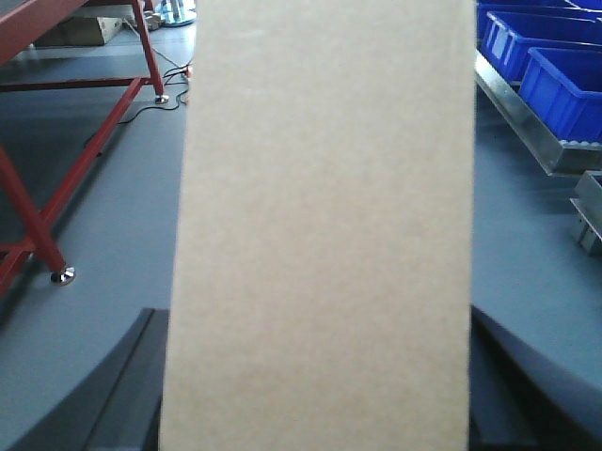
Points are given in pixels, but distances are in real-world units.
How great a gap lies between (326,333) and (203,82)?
48 mm

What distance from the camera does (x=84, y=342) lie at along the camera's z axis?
1112 millimetres

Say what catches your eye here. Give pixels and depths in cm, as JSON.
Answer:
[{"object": "cardboard box", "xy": [320, 236], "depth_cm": 7.9}, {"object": "floor", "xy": [114, 216], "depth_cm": 149.4}]

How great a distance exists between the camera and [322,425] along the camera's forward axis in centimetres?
7.7

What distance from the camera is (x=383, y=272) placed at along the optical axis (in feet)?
0.26

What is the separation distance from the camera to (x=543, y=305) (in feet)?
3.92

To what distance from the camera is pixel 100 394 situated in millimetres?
79

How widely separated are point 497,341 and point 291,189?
5.1cm

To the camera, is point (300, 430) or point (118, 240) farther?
point (118, 240)

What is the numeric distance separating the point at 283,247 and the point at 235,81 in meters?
0.03

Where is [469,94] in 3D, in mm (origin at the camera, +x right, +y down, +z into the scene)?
(29, -20, 80)

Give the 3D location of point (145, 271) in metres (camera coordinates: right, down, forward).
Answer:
(-0.434, 0.172, 1.309)

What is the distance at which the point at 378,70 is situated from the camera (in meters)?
0.08

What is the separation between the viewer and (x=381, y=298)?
7.9cm

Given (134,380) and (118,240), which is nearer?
(134,380)

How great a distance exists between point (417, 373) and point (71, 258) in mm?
1401

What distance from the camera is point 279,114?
8.0 cm
